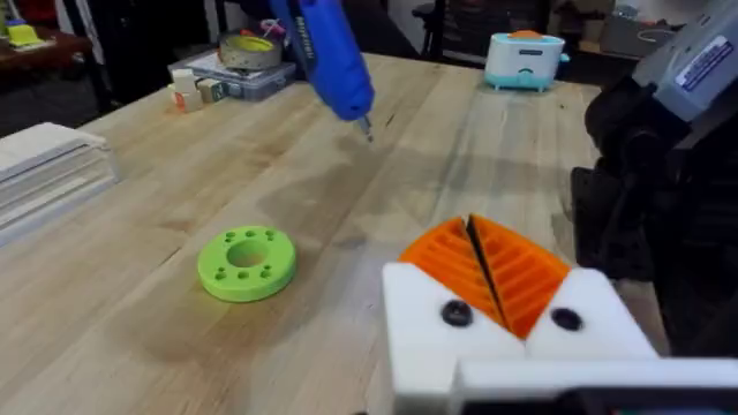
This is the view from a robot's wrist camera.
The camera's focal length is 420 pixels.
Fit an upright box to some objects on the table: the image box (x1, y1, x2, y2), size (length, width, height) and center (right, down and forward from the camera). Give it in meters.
1. green round disc: [197, 226, 296, 302]; [0.084, 0.082, 0.020]; [-0.111, 0.054, 0.388] m

